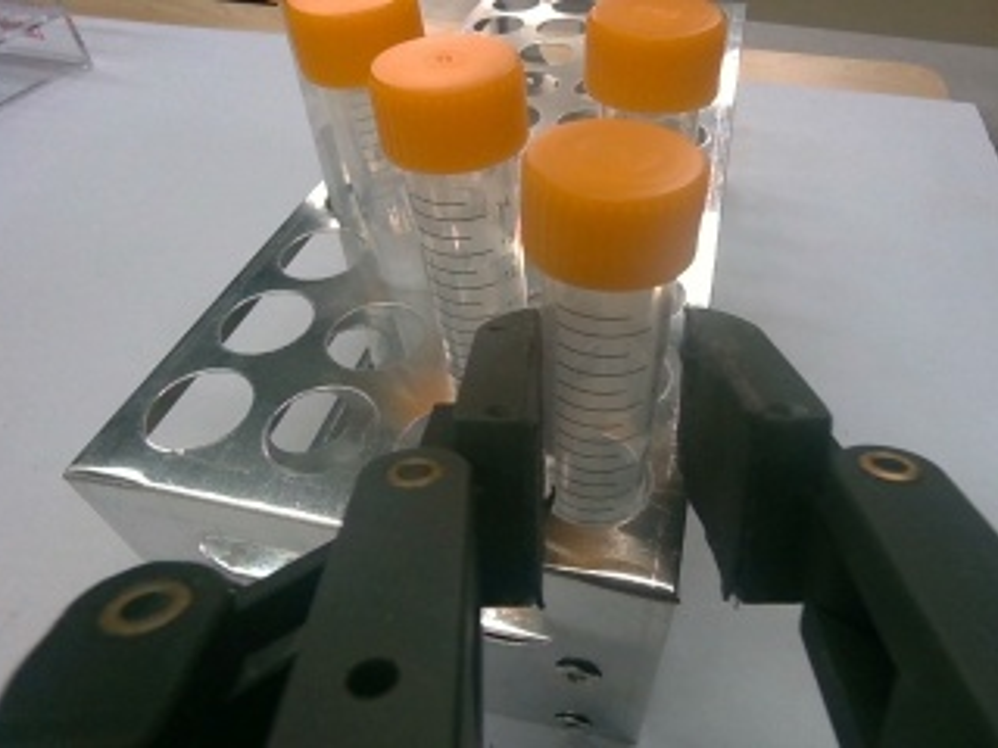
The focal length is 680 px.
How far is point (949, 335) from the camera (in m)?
0.243
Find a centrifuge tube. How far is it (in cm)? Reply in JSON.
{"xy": [615, 172], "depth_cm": 6.1}
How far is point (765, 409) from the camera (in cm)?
7.4
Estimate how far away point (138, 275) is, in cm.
26.1
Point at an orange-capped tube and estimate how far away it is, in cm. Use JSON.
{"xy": [653, 38], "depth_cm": 9.5}
